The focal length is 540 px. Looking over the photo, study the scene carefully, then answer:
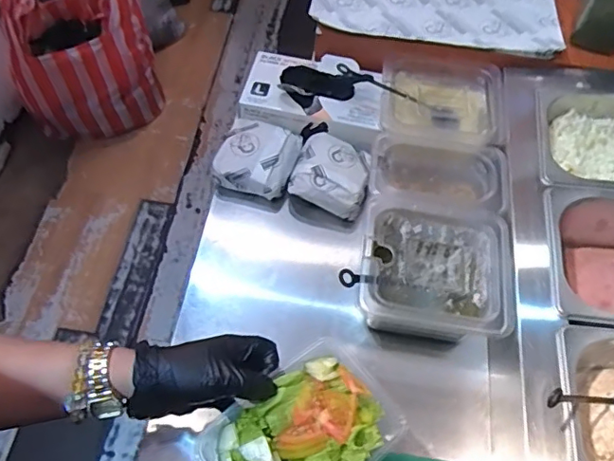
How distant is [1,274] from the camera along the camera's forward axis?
1.555 m

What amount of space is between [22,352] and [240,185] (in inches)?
15.20

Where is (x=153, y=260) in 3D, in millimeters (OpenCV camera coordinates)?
(-455, 88, 1598)

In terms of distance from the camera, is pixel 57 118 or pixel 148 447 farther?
pixel 57 118

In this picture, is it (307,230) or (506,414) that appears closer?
(506,414)

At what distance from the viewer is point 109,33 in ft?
5.005

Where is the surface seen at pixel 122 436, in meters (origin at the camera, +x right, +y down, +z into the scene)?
(-0.463, 0.517, 1.359)

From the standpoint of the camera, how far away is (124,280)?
1582mm

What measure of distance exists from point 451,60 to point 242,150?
1.093 feet

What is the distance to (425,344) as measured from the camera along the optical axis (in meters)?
0.697

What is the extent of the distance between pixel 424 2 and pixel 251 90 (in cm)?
29.8

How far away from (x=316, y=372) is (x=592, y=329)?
299mm

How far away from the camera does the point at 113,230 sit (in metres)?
1.652

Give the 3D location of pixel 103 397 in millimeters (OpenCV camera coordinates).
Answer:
(-165, 135, 438)

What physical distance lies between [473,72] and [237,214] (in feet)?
1.319

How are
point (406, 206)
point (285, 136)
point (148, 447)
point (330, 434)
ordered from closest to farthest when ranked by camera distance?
point (330, 434)
point (148, 447)
point (406, 206)
point (285, 136)

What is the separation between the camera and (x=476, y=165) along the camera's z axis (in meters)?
0.702

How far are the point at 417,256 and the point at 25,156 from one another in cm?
152.8

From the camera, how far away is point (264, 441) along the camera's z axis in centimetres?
47.1

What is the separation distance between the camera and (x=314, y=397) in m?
0.496

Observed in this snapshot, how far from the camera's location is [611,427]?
0.568 meters

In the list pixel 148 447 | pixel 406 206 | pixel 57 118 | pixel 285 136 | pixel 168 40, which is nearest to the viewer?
pixel 148 447

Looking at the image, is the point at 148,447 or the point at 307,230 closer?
the point at 148,447
